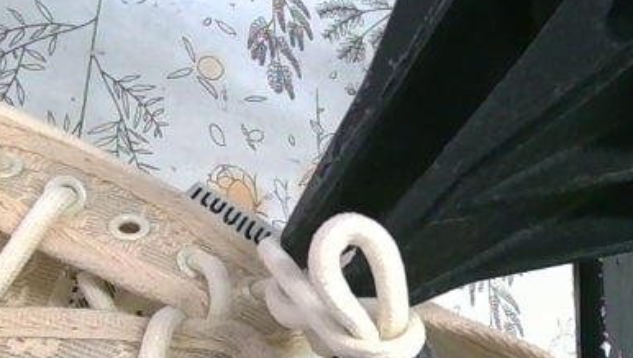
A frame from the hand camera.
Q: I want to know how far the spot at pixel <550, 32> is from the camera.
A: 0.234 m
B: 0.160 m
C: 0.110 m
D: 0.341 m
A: C
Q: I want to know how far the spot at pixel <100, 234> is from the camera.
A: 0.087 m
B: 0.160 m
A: B
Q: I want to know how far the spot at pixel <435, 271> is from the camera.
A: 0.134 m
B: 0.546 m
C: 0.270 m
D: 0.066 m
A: A
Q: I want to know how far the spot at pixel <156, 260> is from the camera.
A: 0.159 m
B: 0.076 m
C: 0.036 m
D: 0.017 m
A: A
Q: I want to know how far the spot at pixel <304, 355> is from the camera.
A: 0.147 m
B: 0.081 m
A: A
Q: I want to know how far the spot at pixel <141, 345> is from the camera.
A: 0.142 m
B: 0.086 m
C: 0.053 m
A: A
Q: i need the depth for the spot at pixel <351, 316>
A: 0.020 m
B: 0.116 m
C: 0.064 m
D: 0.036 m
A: B
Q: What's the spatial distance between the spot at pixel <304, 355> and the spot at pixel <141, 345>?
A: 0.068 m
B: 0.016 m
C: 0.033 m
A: C
